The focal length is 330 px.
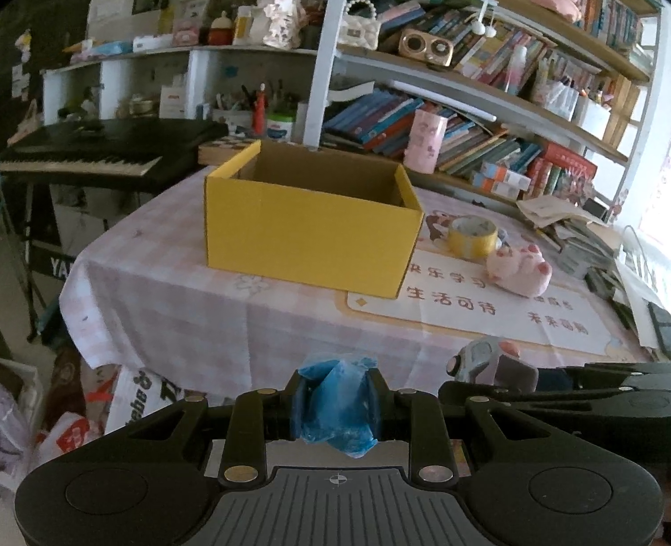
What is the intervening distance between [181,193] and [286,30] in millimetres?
512

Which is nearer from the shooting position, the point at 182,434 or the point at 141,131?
the point at 182,434

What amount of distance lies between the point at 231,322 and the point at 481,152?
828mm

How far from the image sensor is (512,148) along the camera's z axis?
0.83 m

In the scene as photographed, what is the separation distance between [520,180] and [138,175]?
0.97m

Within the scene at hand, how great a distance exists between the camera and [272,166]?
52.5 cm

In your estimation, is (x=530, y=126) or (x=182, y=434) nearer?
(x=182, y=434)

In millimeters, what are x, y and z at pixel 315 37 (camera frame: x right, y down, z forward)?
(-56, -646, 743)

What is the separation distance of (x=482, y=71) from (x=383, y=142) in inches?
14.22

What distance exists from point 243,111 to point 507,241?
840 mm

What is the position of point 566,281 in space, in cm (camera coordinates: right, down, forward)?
(48.2, 1.0, 57.4)

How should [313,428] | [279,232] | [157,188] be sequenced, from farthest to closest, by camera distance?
[157,188] → [279,232] → [313,428]

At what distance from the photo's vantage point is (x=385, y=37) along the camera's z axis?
0.72 meters

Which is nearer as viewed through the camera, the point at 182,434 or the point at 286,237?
the point at 182,434

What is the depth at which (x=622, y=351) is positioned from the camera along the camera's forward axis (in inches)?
15.94

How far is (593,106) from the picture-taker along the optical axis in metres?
0.62

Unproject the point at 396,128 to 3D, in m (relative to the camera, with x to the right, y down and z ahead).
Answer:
(0.168, -0.405, 0.856)

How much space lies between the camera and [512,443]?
6.2cm

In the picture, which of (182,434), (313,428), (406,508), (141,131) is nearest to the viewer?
(406,508)

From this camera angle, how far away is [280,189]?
33.2cm

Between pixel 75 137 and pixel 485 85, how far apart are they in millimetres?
1236

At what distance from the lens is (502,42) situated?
0.67 meters

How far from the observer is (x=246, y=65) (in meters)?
0.97
